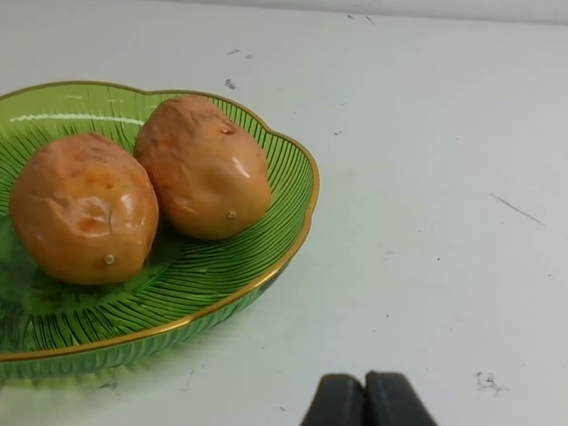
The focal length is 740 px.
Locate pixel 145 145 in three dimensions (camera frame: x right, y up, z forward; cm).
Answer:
(-7.5, 3.7, 41.6)

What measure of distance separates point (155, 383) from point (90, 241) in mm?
77

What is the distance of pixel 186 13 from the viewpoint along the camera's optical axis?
0.748 metres

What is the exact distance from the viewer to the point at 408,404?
0.099 meters

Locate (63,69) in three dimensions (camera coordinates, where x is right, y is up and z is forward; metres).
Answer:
(-0.178, 0.116, 0.623)

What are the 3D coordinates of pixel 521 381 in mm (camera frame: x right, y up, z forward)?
(111, -79, 338)

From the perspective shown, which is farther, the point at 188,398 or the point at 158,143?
the point at 158,143

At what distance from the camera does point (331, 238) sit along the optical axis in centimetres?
43.2

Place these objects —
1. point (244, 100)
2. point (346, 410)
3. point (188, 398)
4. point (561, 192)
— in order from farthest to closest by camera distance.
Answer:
point (244, 100) → point (561, 192) → point (188, 398) → point (346, 410)

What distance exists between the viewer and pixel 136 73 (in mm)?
620

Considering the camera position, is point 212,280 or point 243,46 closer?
point 212,280

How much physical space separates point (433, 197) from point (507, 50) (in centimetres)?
27.8

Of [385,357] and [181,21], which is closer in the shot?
[385,357]

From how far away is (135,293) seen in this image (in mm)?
392

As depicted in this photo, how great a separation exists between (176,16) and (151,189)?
1.266 feet

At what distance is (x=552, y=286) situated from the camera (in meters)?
0.394

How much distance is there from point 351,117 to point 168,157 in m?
0.203

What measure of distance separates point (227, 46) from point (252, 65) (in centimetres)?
4.9

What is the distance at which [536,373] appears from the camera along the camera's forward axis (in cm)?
34.2

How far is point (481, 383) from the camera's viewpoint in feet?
1.106

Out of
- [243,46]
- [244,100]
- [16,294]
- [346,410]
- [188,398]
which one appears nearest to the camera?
[346,410]

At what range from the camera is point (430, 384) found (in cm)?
33.6
